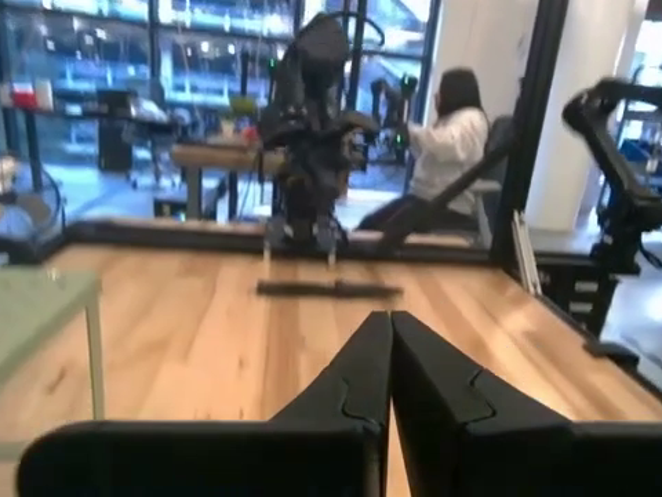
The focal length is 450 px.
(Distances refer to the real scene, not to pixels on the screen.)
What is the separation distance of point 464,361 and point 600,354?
54.4 centimetres

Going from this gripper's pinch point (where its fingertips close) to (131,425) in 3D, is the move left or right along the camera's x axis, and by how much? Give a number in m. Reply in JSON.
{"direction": "left", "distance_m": 0.031}

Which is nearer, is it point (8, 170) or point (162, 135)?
point (8, 170)

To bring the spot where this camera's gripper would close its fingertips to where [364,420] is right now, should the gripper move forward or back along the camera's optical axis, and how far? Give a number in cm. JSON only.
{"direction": "back", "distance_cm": 5.2}

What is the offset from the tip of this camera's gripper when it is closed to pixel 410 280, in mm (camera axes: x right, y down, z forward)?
(110, 31, 594)

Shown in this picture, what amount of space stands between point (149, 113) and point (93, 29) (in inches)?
33.12

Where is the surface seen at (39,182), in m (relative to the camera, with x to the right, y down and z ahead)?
(-2.036, -0.457, 3.213)

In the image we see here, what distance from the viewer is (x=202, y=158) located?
202.4cm

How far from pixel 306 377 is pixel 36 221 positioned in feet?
10.99

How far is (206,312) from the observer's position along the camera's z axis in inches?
21.76

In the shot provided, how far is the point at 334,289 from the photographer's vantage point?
629 mm

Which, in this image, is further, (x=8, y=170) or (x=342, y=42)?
(x=8, y=170)

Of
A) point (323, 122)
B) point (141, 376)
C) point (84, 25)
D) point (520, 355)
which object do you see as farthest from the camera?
point (84, 25)

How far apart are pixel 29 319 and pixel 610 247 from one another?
0.89 m

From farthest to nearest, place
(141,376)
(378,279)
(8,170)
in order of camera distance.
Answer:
1. (8,170)
2. (378,279)
3. (141,376)

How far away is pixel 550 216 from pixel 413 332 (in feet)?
14.69

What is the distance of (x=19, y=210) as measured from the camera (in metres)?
3.10

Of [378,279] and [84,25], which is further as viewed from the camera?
[84,25]

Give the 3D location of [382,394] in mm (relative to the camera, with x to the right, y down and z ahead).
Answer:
(8, 21, 65)

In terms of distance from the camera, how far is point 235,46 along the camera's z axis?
3.94 m

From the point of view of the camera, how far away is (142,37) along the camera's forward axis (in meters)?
3.94

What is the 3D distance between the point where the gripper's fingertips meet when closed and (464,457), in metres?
0.05

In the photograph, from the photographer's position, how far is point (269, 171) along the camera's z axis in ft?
2.06

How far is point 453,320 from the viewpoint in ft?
1.90

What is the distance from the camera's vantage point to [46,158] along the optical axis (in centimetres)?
410.3

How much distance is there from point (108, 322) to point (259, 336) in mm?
170

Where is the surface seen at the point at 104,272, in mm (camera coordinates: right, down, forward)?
(-317, 34, 639)
